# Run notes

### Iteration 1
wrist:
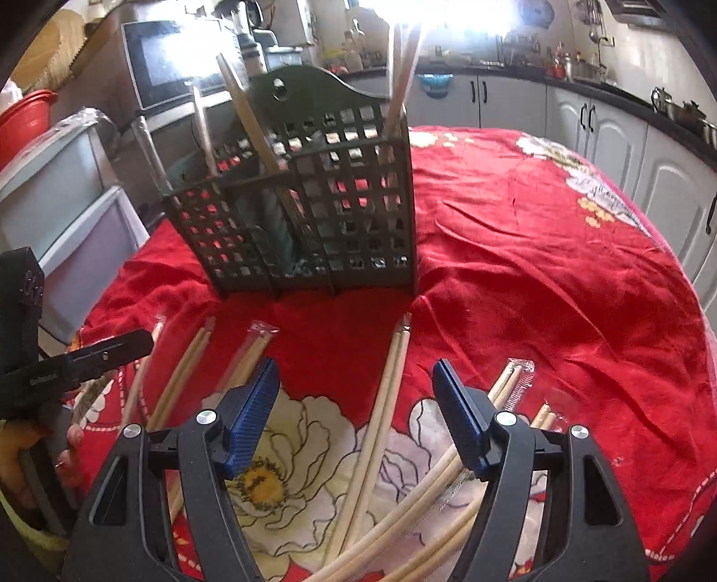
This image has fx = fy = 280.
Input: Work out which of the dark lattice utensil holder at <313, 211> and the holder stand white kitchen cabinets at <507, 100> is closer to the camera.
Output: The dark lattice utensil holder is the nearer one.
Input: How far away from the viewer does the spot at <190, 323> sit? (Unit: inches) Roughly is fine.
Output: 8 in, roughly.
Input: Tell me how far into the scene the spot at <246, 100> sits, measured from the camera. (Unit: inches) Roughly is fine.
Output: About 6 in.
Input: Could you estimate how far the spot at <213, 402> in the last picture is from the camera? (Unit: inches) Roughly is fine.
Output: I'd estimate 6 in.
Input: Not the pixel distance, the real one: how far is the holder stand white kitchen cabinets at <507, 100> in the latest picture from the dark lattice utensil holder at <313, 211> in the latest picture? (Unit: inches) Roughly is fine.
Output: I'd say 60 in.

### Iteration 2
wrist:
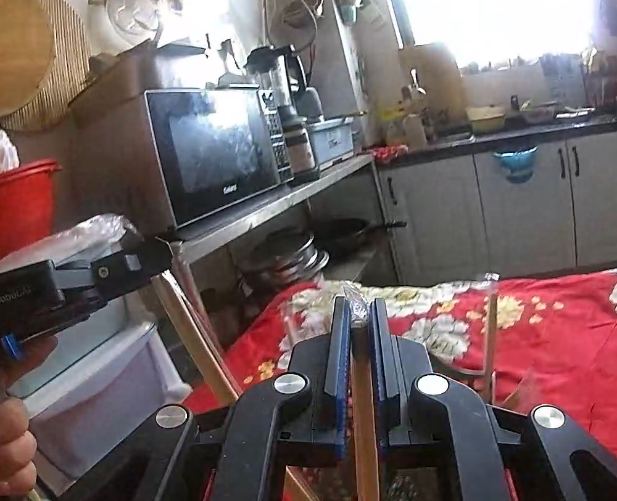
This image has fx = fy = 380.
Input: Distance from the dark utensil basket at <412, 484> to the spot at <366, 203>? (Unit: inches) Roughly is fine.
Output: Straight line: 58 in.
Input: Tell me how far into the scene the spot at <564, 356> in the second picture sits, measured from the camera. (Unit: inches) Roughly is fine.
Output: Around 15 in.
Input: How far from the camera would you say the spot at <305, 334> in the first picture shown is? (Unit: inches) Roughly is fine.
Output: Its depth is about 7 in.
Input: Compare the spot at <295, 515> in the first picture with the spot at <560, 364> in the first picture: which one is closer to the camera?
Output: Should be the spot at <295, 515> in the first picture.
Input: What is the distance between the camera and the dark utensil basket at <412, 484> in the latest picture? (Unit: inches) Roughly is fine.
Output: 10 in.
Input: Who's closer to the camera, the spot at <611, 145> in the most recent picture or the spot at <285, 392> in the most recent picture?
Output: The spot at <285, 392> in the most recent picture sits closer.
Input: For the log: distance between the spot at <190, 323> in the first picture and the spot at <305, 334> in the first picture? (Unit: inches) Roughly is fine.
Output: It's about 4 in.
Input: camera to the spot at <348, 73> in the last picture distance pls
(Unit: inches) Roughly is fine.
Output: That's 69 in.
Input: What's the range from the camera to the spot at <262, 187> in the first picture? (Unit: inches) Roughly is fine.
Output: That's 6 in.
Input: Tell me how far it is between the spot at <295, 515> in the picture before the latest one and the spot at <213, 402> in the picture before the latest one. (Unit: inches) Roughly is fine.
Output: Approximately 3 in.
